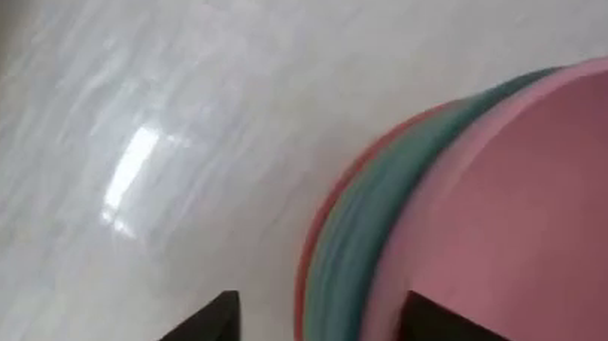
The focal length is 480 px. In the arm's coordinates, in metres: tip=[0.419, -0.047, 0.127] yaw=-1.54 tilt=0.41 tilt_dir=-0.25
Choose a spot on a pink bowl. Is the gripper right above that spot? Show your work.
Pink bowl: at (570, 237)
Where the gripper would land: (318, 314)
Error right in the image ≈ 0.098 m
Error up in the image ≈ 0.019 m
Image right, in the arm's axes = (cos(yaw), sin(yaw)) = (cos(-1.54), sin(-1.54)) = (0.031, -1.000)
Image up, in the arm's axes = (-sin(yaw), cos(yaw)) = (1.000, 0.031)
Move = error right * image right + error up * image up = 0.098 * (0.031, -1.000) + 0.019 * (1.000, 0.031) = (0.022, -0.097) m
Target = tip + move = (0.419, -0.047) + (0.022, -0.097) = (0.441, -0.144) m
Length of the move = sqrt(0.022^2 + (-0.097)^2) = 0.099 m
Lined up (within 0.02 m)? 0.099 >= 0.02, so no
